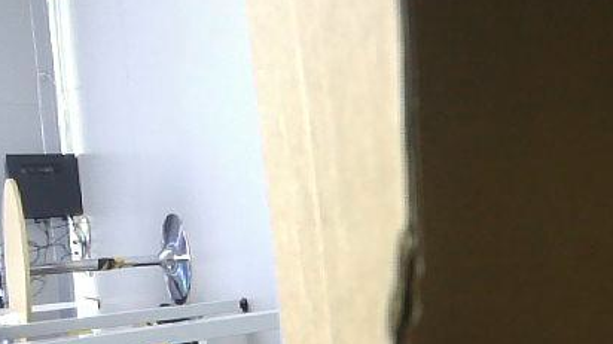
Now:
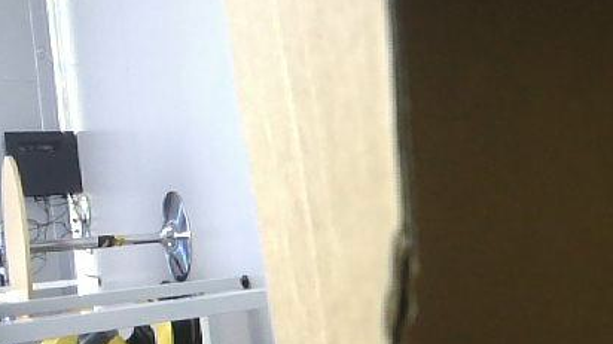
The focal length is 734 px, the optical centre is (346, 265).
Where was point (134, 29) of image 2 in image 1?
[137, 53]
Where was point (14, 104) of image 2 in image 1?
[15, 127]
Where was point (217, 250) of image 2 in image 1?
[217, 273]
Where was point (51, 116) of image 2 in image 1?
[52, 139]
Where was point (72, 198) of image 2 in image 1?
[72, 220]
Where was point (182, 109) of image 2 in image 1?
[183, 133]
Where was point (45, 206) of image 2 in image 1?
[45, 228]
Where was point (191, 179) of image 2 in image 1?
[191, 202]
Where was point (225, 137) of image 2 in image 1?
[226, 161]
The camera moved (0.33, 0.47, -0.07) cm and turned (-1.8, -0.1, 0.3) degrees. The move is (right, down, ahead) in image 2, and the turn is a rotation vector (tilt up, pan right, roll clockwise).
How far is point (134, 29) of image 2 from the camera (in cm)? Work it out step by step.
Same point in image 1: (137, 53)
Lens distortion: small
Without the rotation = (137, 53) rotated by (1.8, 0.1, -0.3) degrees = (135, 29)
Parallax in x = 135 - 134 = 1 px, too small to triangulate
Depth by eye ~ 381.1 cm
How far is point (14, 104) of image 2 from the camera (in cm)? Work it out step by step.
Same point in image 1: (15, 127)
Lens distortion: small
Without the rotation = (15, 127) rotated by (1.8, 0.1, -0.3) degrees = (14, 105)
Parallax in y = 105 - 104 = 1 px, too small to triangulate
Depth by eye ~ 508.6 cm
